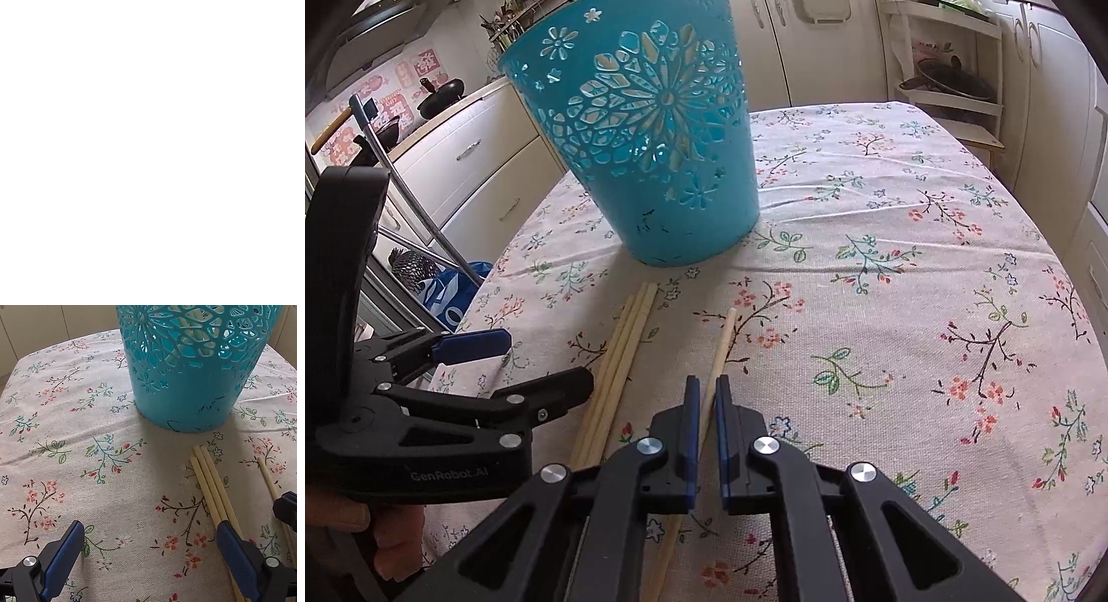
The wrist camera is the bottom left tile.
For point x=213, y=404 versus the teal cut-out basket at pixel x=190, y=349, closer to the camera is the teal cut-out basket at pixel x=190, y=349.
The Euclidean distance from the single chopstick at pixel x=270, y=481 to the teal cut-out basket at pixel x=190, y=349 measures 125 mm.
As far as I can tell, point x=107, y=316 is 858 mm from the camera.
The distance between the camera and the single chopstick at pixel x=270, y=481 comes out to 138 mm.
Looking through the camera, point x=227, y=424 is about 174 mm away.
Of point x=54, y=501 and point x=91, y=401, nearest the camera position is point x=54, y=501.
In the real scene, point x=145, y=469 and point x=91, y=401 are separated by 99 mm, point to point.
